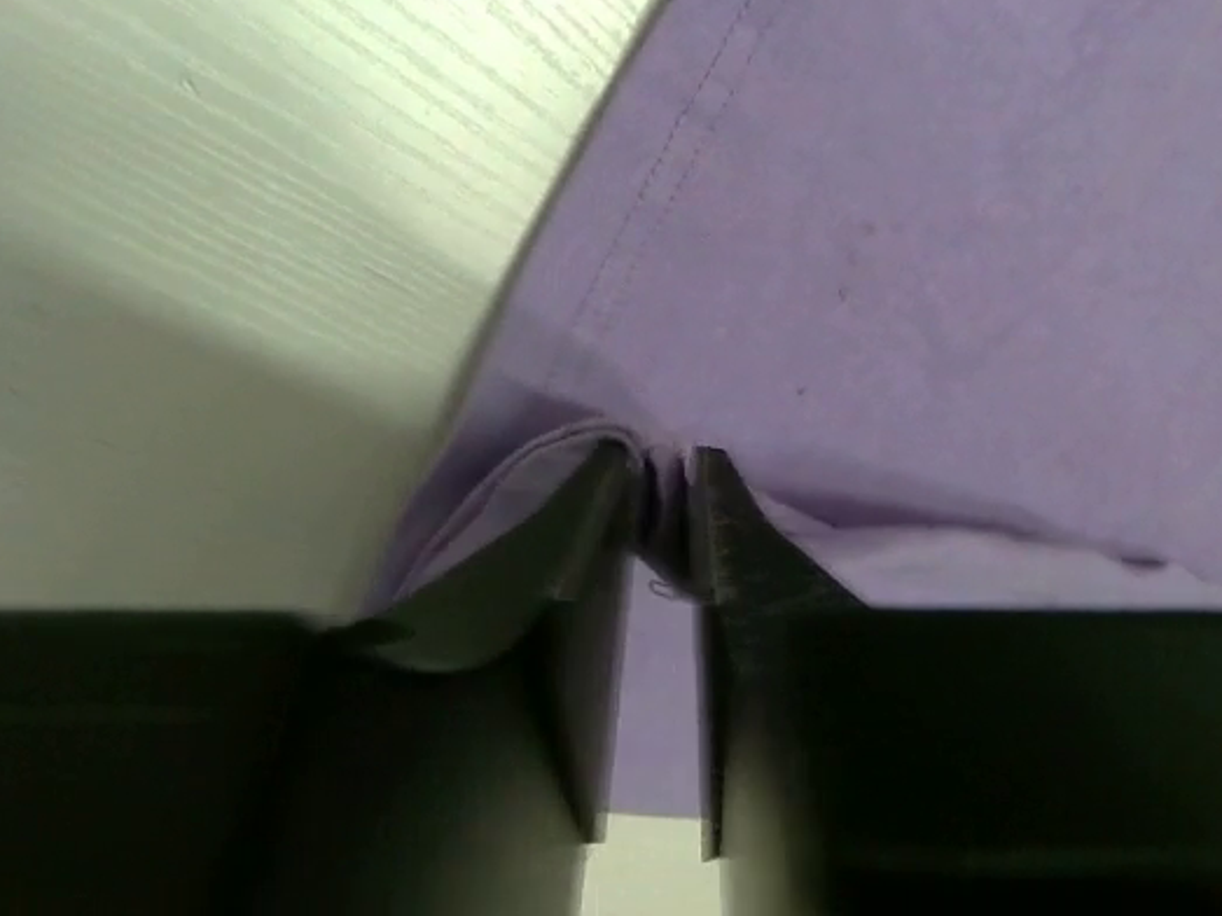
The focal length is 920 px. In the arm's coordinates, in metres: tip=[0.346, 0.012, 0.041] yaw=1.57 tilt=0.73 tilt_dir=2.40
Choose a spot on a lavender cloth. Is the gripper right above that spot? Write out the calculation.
Lavender cloth: pixel (1038, 146)
Where the gripper would land: (585, 406)
Gap right in the image ≈ 0.111 m
Gap up in the image ≈ 0.041 m
Image right, in the arm's axes = (cos(yaw), sin(yaw)) = (cos(1.57), sin(1.57)) = (0.001, 1.000)
Image up, in the arm's axes = (-sin(yaw), cos(yaw)) = (-1.000, 0.001)
Move = gap right × image right + gap up × image up = 0.111 × (0.001, 1.000) + 0.041 × (-1.000, 0.001) = (-0.041, 0.111) m
Goal = tip + move = (0.346, 0.012) + (-0.041, 0.111) = (0.305, 0.123) m
Distance to move = √((-0.041)² + 0.111²) = 0.118 m
Lined up (within 0.02 m)? 0.118 ≥ 0.02, so no
